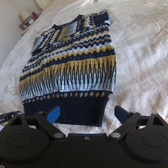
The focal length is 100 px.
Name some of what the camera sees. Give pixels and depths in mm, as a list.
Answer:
- lamp (25, 14): 1305 mm

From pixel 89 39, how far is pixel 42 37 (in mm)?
358

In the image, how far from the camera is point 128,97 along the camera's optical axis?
0.666ft

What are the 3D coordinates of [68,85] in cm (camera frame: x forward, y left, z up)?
(26.1, 4.3, -0.5)

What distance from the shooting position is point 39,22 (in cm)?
80.7

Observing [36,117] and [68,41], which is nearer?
[36,117]

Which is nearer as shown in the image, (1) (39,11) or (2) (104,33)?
(2) (104,33)

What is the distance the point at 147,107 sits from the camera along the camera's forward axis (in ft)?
0.586

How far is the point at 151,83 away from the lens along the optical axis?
18.8 cm

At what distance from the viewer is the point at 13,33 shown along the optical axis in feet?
4.247

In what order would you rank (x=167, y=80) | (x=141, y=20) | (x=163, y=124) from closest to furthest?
(x=163, y=124), (x=167, y=80), (x=141, y=20)

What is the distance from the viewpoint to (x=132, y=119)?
2.83 inches

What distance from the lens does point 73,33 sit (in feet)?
1.184

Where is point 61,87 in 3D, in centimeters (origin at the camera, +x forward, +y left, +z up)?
(26.0, 6.1, -0.8)

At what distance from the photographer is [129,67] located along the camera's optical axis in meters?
0.216

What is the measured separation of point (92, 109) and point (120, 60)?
141 millimetres

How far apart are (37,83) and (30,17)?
2033 millimetres

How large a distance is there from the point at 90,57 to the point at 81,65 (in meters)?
0.034
